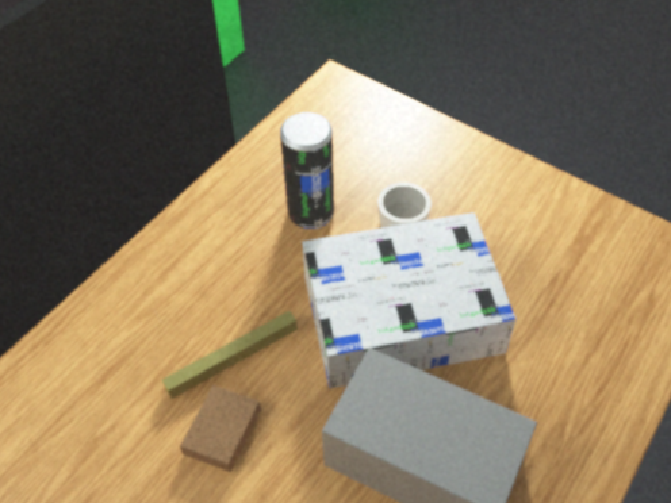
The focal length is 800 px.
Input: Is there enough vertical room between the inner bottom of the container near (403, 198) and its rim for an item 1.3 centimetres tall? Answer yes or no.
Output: Yes.
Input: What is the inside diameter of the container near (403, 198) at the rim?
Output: 4.8 centimetres.
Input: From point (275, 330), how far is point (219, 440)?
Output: 12.1 centimetres.
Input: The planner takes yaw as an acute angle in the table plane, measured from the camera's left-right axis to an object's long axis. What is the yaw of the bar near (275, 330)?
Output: 33°.
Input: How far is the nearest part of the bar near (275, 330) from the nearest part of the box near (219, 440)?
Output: 1.8 centimetres.
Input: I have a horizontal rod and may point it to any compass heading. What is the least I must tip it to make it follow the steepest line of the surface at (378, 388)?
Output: 0°.
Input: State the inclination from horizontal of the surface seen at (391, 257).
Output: 0°.
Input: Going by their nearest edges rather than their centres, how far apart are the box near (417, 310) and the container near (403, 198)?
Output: 2.3 centimetres.
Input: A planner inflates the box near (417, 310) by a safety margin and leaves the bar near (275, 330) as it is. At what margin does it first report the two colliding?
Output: 1.9 centimetres.
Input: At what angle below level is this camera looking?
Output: 54°.
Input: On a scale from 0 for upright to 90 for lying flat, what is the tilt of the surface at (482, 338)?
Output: 0°.
